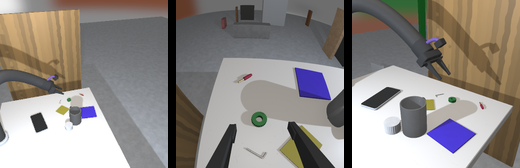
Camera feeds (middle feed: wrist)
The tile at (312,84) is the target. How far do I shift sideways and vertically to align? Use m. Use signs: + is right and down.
[0.153, -0.007]
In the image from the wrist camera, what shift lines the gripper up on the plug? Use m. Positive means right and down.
[-0.026, -0.021]
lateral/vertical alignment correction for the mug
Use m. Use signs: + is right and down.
[0.174, -0.001]
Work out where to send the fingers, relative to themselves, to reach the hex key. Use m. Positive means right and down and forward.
[0.000, 0.086, 0.028]
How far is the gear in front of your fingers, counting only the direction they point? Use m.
0.083
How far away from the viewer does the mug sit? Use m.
0.146
